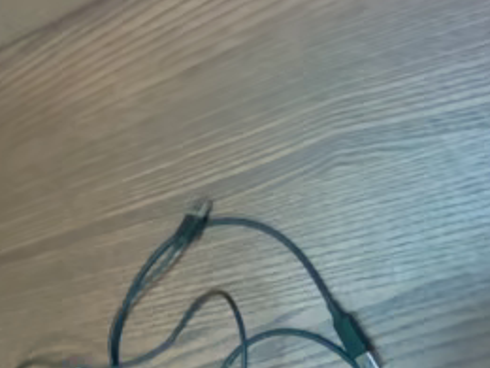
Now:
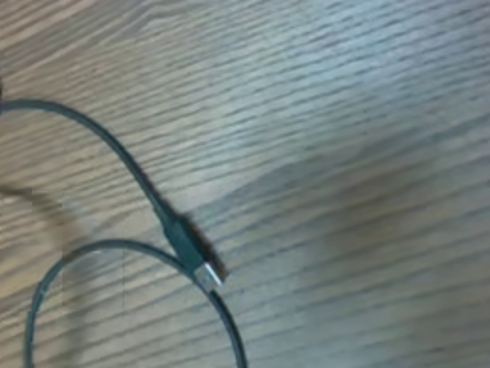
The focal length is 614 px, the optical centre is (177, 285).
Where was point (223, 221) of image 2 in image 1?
[382, 320]
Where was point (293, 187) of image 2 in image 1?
[442, 297]
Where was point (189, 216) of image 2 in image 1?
[355, 314]
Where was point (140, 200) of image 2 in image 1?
[315, 299]
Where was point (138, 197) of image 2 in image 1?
[314, 296]
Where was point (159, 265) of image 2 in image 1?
[326, 352]
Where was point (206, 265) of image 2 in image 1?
[367, 354]
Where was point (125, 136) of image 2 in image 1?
[308, 250]
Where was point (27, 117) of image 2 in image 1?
[230, 231]
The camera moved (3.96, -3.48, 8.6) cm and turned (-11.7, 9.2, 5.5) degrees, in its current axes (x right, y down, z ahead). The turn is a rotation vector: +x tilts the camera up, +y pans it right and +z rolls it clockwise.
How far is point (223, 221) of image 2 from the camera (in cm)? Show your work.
Same point in image 1: (382, 320)
Lens distortion: small
With the camera's turn undone = (382, 320) rotated by (11.7, -9.2, -5.5) degrees = (275, 180)
Disparity in x = 275 - 223 = 52 px
Pixels from centre = 275 - 177 = 98 px
Depth = (focal length × move right - pixels from centre × move ahead) / disparity = (614 × 3.96 - 98 × 8.6) / 52 = (2431.44 - 842.8) / 52 = 1588.64 / 52 = 30.6 cm
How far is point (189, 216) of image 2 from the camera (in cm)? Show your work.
Same point in image 1: (355, 314)
Lens distortion: small
With the camera's turn undone = (355, 314) rotated by (11.7, -9.2, -5.5) degrees = (249, 177)
Disparity in x = 249 - 189 = 60 px
Pixels from centre = 249 - 177 = 72 px
Depth = (focal length × move right - pixels from centre × move ahead) / disparity = (614 × 3.96 - 72 × 8.6) / 60 = (2431.44 - 619.2) / 60 = 1812.24 / 60 = 30.2 cm
